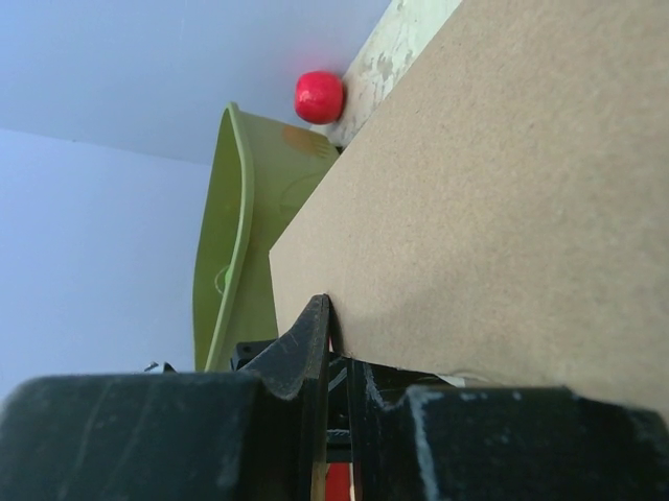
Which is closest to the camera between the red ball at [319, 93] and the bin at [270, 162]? The bin is in front.
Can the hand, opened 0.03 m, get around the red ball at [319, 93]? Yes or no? No.
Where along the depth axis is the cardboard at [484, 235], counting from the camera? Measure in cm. That's 8 cm.
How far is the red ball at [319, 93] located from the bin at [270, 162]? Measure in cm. roughly 19 cm
